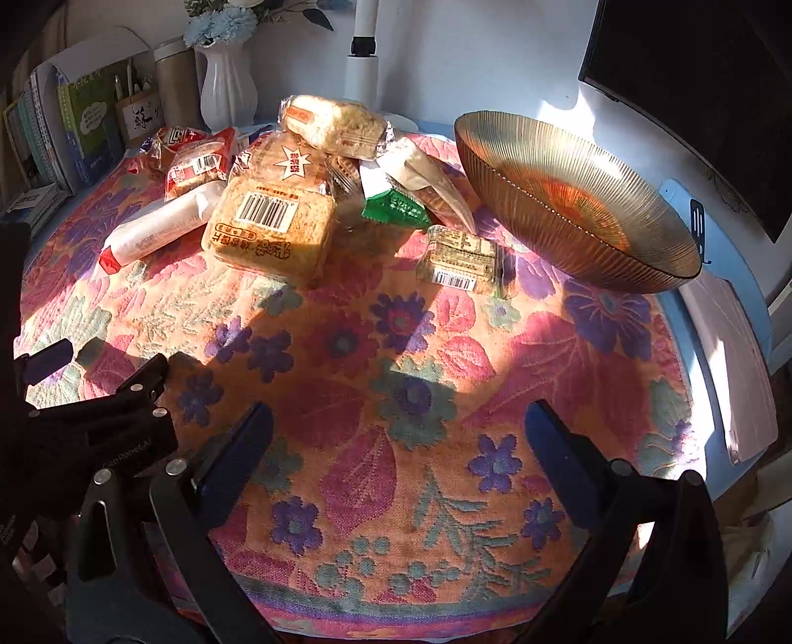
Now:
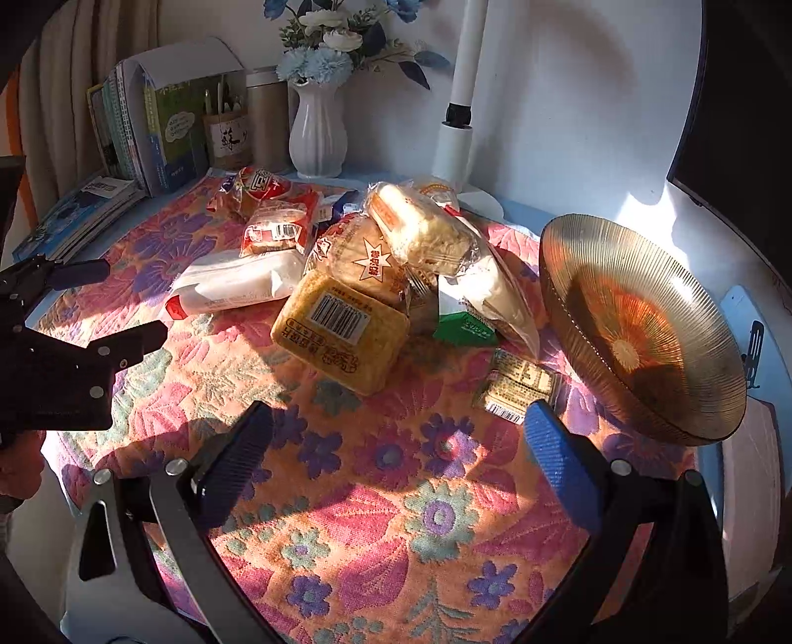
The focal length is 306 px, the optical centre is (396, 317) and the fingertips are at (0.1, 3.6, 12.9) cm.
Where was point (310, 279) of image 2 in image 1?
[233, 185]
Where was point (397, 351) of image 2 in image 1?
[329, 234]
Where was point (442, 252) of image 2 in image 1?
[358, 135]
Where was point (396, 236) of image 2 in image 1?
[311, 125]
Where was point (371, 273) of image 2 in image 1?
[293, 171]
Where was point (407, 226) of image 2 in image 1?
[321, 115]
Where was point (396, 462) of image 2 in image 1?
[352, 347]
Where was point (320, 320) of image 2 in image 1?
[247, 217]
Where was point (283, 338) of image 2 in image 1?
[214, 244]
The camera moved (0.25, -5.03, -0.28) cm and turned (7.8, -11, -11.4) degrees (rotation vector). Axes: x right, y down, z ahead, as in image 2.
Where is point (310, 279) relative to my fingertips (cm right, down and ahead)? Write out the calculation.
Same point in image 1: (233, 185)
Lens distortion: too large to triangulate
Depth by eye ≈ 19.0 cm
Right of the camera ≈ -5.5 cm
Down from the camera ≈ -2.5 cm
From the fingertips = (right, down, depth) - fingertips = (-5.5, -2.5, 19.0) - (0.1, 3.6, 12.9) = (-5.6, -6.1, 6.1) cm
Is that point where the fingertips would close? no
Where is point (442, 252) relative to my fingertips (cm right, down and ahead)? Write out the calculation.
Same point in image 1: (358, 135)
Lens distortion: too large to triangulate
Depth by eye ≈ 18.0 cm
Right of the camera = (x - centre x) × depth / focal length = (442 - 396) × 18.0 / 306 = 2.7 cm
Down from the camera = (y - centre y) × depth / focal length = (252 - 317) × 18.0 / 306 = -3.8 cm
From the fingertips = (right, down, depth) - fingertips = (2.7, -3.8, 18.0) - (0.1, 3.6, 12.9) = (2.6, -7.4, 5.1) cm
Is that point where the fingertips would close? no
